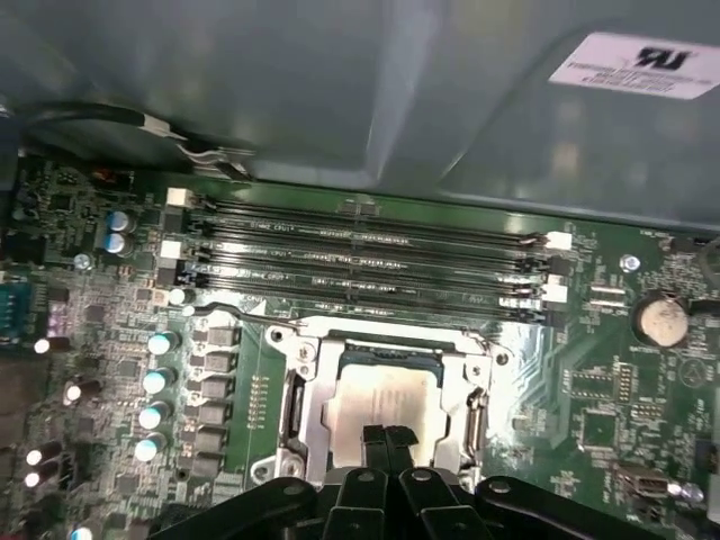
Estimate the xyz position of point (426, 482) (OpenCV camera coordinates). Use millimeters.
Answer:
(17, 52, 111)

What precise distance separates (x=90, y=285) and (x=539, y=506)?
0.584 feet

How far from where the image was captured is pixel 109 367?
180mm

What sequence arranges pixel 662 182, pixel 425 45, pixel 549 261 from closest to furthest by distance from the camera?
pixel 425 45, pixel 662 182, pixel 549 261

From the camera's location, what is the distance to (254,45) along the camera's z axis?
0.10 m

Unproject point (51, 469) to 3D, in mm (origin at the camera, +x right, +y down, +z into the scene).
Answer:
(-118, 75, 170)

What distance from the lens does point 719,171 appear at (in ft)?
0.42

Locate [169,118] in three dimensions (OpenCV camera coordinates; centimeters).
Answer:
(-6.0, -5.0, 14.1)

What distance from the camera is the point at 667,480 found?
0.17 meters

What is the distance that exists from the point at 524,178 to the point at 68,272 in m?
0.18

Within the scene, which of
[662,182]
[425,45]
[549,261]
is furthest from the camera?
[549,261]

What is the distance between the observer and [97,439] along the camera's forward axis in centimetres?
17.9

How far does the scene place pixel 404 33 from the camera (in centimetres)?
8.2

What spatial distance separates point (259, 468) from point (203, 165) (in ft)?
0.41

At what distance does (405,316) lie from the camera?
7.30 inches

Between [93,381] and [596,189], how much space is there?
0.20 m

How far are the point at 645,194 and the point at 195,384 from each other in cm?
18.4

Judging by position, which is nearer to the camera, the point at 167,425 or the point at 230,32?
the point at 230,32

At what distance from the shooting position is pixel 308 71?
4.05 inches

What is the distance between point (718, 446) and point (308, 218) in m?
0.20

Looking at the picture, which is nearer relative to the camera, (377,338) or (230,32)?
(230,32)

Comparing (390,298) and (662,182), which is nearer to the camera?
(662,182)

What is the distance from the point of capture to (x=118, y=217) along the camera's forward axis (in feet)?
0.57
